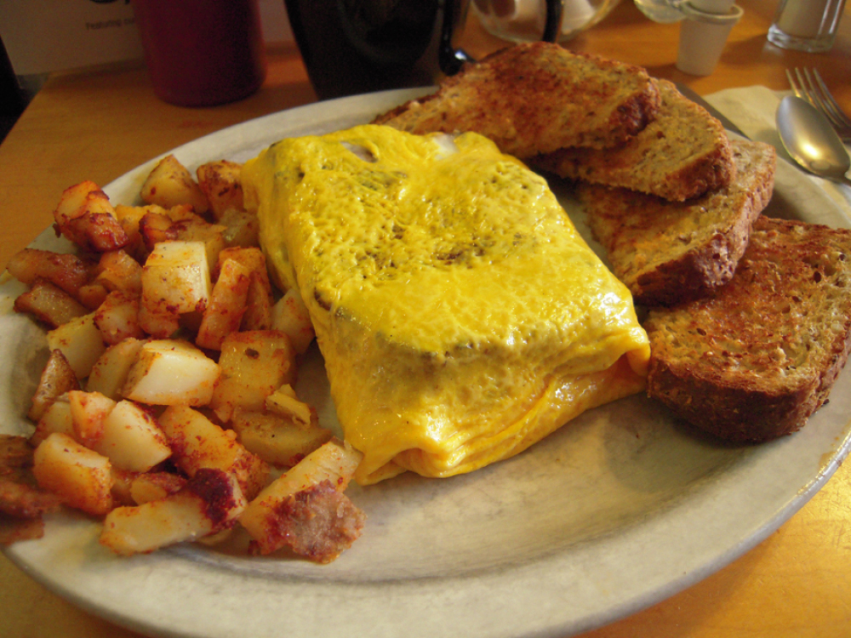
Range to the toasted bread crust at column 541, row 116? About 33.6 cm.
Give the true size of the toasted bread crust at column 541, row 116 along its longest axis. About 11.9 cm.
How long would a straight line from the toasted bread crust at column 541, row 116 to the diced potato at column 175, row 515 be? About 21.3 cm.
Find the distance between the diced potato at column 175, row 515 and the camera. About 20.9 cm.
